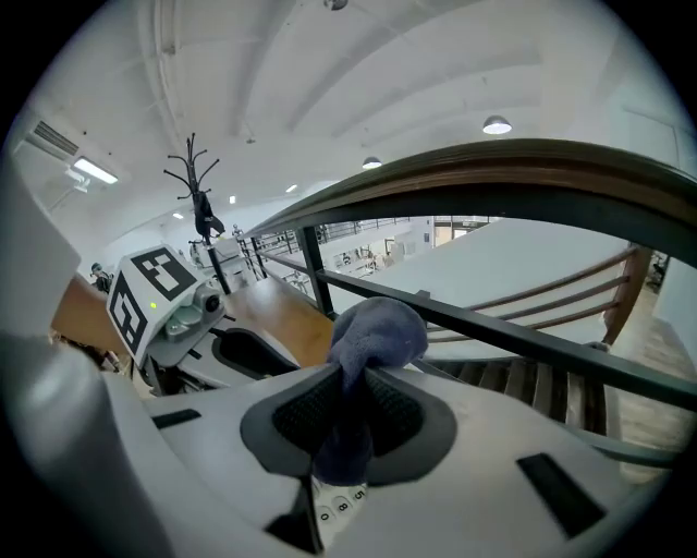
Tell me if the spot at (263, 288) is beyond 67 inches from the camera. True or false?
false
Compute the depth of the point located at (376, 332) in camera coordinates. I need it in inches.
4.2
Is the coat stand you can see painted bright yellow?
No, the coat stand is black.
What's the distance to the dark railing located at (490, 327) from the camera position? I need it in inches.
7.6
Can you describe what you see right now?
Your gripper is holding a bunched, dark bluish-grey cloth beside a dark railing above some stairs, with a coat stand and a device bearing black-and-white markers to the left, in a large white-ceilinged room.
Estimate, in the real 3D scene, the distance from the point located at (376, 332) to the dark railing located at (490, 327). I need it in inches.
8.1
